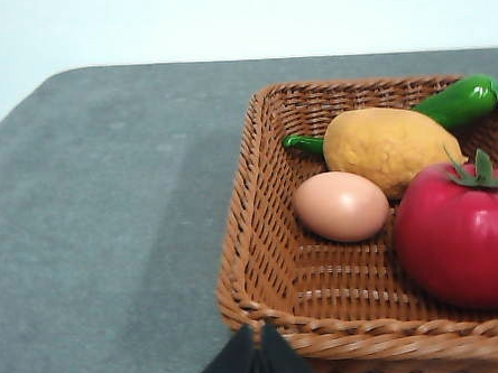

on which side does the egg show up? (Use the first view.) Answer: right
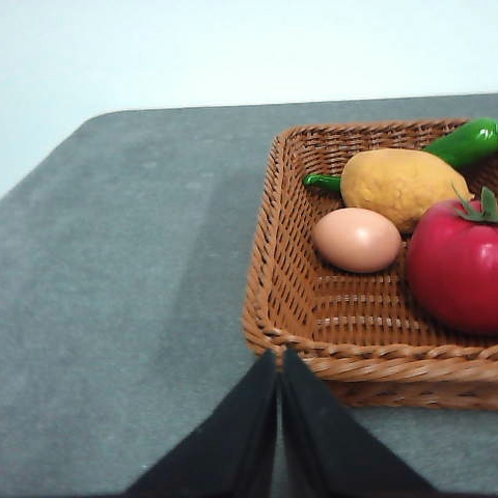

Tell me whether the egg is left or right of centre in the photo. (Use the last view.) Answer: right
